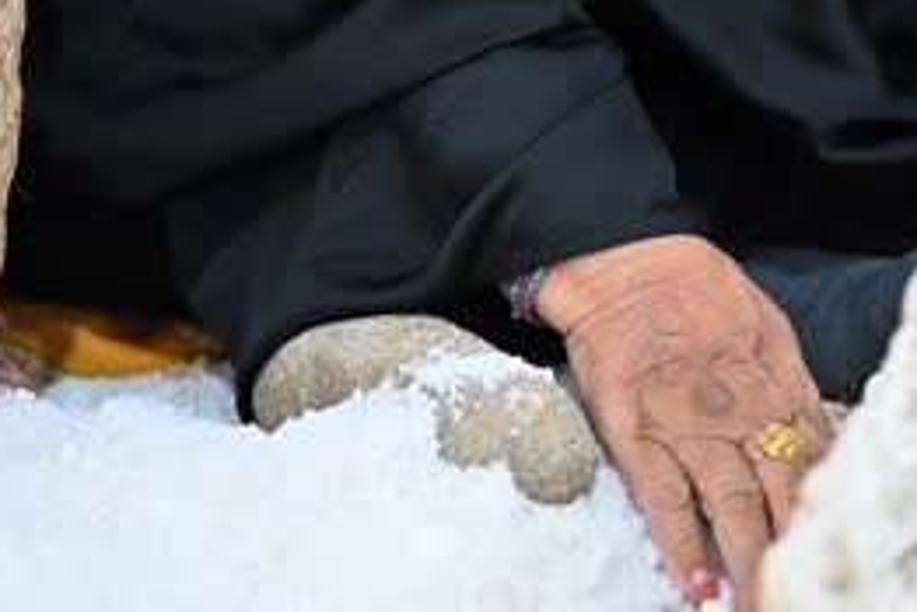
The straight-line distance between the grey rock seen at x=463, y=410 and the surface at x=533, y=26 is 0.6 ft.
From the lens, the grey rock seen at x=463, y=410 is about 4.8 ft away.
The depth of the surface at x=901, y=159 is 5.6 ft.
The estimated depth of the surface at x=887, y=138 from the camera is 5.7 ft.
